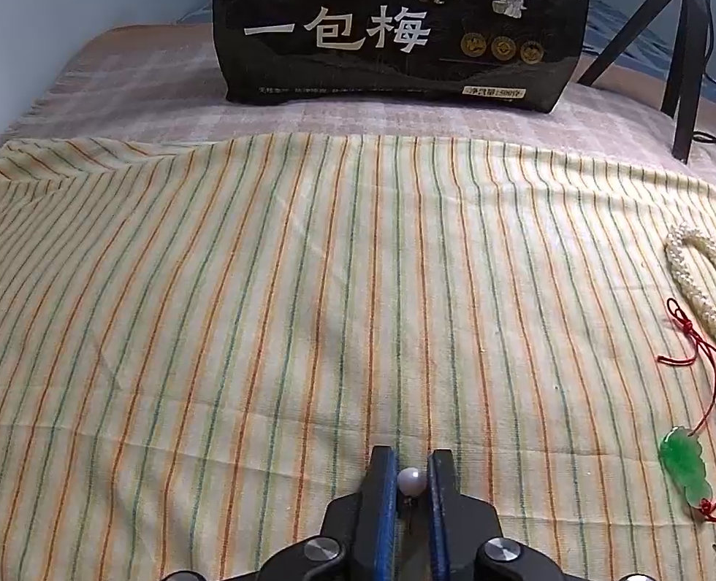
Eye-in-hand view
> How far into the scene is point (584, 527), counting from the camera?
106 mm
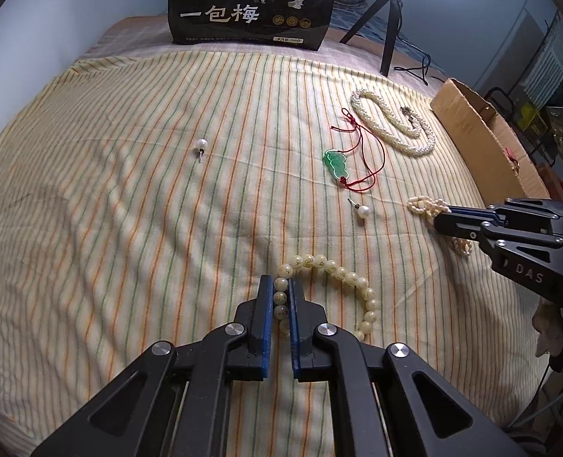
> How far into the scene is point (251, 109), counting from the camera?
186 mm
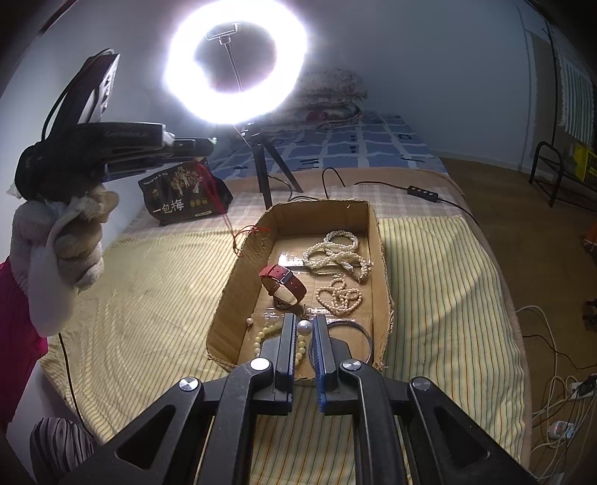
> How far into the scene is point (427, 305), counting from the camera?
255 mm
